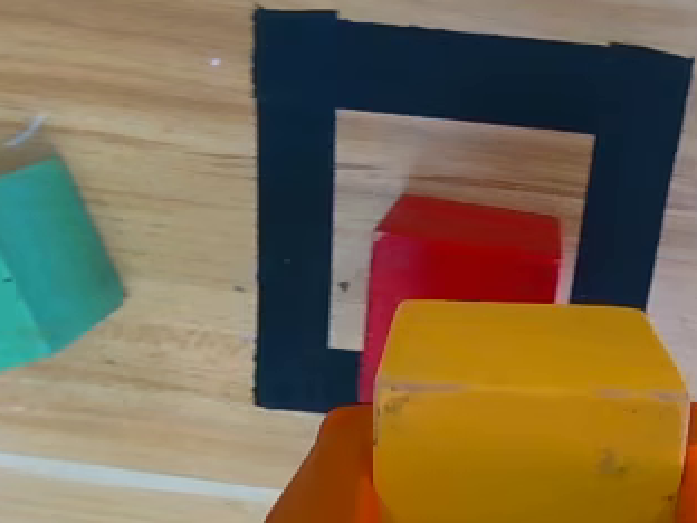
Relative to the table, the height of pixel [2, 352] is 4.1 cm.
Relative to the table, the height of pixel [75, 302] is 2.3 cm.
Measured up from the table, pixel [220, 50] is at 0.0 cm.
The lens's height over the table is 21.5 cm.
